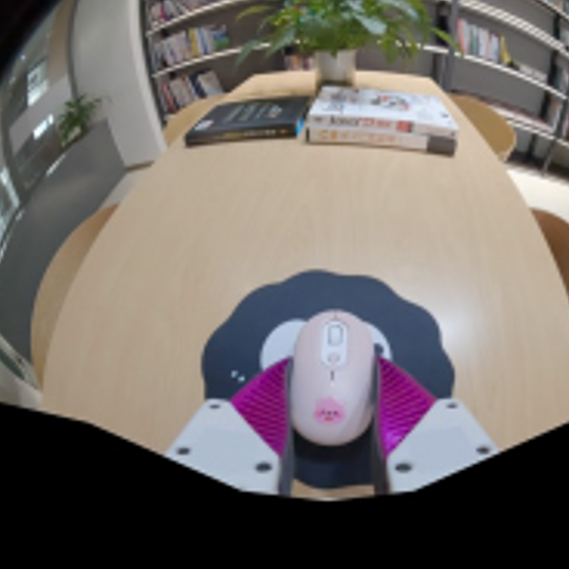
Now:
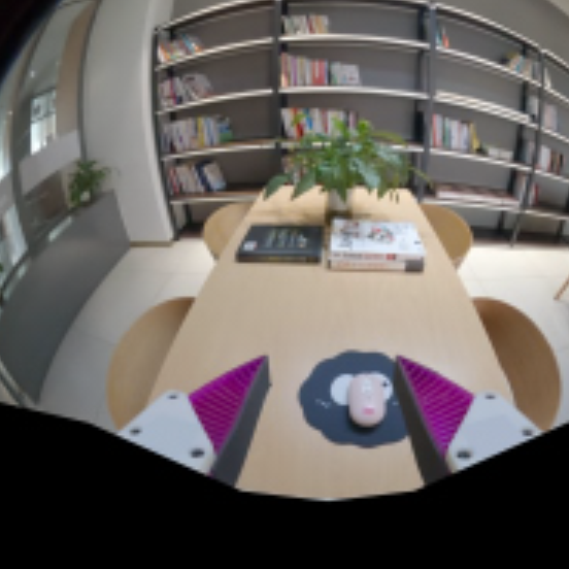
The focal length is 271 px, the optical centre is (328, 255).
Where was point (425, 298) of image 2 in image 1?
[460, 192]
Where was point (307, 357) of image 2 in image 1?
[236, 281]
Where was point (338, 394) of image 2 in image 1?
[273, 361]
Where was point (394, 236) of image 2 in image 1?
[410, 105]
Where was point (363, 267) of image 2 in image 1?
[361, 141]
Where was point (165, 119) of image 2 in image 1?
[155, 38]
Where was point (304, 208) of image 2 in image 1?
[291, 85]
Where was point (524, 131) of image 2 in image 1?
[558, 59]
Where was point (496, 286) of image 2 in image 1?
hidden
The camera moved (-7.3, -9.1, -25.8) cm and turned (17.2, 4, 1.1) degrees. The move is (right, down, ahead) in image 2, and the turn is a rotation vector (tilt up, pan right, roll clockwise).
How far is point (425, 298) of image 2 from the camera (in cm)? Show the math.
Match in image 1: (460, 192)
Lens distortion: too large to triangulate
Depth ≈ 64.5 cm
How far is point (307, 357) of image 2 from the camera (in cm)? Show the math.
Match in image 1: (236, 281)
Lens distortion: small
Corrected for the turn = (236, 281) rotated by (-17.2, -4, -1.1) degrees = (207, 373)
Shift in x = 207 - 307 = -100 px
Pixels from centre = 207 - 328 = -121 px
Depth = (focal length × move right - pixels from centre × move ahead) / shift = (271 × (-7.3) - (-121) × (-25.8)) / (-100) = (-1978.3 - 3121.8) / (-100) = -5100.1 / (-100) = 51.0 cm
